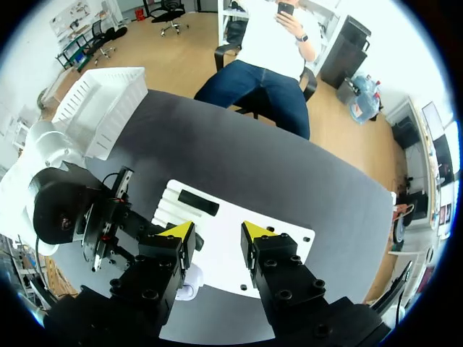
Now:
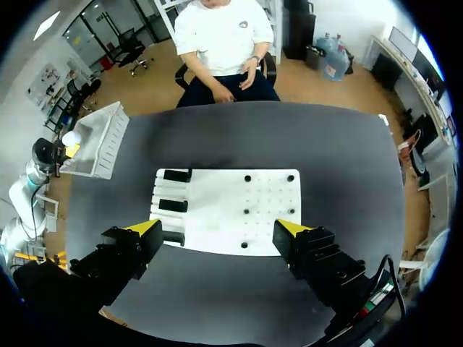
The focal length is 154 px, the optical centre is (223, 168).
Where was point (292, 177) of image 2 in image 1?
[308, 239]
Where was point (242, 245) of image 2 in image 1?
[242, 287]
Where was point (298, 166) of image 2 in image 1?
[315, 228]
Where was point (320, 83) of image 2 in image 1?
[342, 117]
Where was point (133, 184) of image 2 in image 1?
[132, 182]
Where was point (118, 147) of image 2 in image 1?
[124, 125]
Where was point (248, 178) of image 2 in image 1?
[271, 229]
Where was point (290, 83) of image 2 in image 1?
[315, 105]
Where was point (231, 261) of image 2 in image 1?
[225, 295]
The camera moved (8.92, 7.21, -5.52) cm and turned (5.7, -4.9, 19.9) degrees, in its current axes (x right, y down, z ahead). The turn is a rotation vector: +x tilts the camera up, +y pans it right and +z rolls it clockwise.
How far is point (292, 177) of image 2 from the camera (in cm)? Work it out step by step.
In image 1: (308, 239)
Lens distortion: too large to triangulate
Depth ≈ 26.0 cm
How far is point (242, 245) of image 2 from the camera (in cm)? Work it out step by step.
In image 1: (242, 287)
Lens distortion: too large to triangulate
Depth ≈ 23.7 cm
